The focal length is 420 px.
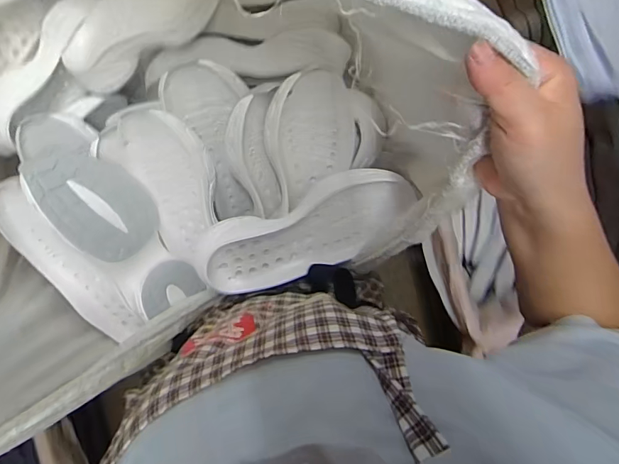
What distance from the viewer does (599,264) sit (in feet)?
1.040

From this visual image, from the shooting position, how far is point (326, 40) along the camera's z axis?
19.46 inches

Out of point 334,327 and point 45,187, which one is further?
point 45,187

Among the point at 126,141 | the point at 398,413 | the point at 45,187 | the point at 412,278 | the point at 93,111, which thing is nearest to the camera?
the point at 398,413

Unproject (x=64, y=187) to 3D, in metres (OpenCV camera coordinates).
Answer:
(-0.260, -0.047, 0.445)

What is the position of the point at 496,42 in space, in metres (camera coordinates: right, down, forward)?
(0.098, -0.099, 0.219)

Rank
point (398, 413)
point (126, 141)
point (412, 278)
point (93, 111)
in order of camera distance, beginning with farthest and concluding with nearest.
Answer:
point (412, 278)
point (93, 111)
point (126, 141)
point (398, 413)

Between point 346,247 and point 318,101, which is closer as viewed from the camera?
point 318,101

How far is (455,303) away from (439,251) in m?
0.130

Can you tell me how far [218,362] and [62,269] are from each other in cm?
34.4

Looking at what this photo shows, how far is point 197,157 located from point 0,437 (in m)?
0.324

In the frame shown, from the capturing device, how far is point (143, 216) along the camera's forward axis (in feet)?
1.690

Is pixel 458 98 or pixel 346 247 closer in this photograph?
pixel 458 98

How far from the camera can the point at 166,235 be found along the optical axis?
1.808 feet

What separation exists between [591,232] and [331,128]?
29.4cm

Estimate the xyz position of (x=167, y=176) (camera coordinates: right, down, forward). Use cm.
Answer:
(-17.5, -6.8, 51.7)

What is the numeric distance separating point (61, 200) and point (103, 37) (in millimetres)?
225

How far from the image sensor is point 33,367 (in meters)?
0.450

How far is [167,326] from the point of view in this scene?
1.533 feet

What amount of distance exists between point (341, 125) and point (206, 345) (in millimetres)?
297

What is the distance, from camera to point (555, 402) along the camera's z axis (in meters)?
0.249

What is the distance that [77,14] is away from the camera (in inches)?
20.49

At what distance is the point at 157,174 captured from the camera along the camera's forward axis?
515 millimetres
